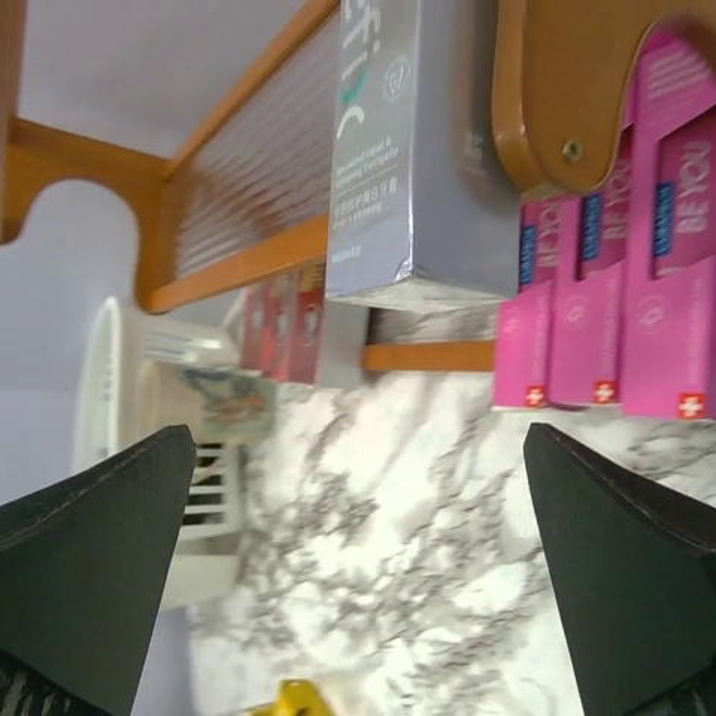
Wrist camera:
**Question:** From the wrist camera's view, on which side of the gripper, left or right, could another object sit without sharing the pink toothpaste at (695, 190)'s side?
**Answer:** Left.

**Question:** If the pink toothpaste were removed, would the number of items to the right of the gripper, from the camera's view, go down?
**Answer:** Yes.

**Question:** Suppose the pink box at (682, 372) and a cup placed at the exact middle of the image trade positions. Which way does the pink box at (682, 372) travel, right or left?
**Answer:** Left.

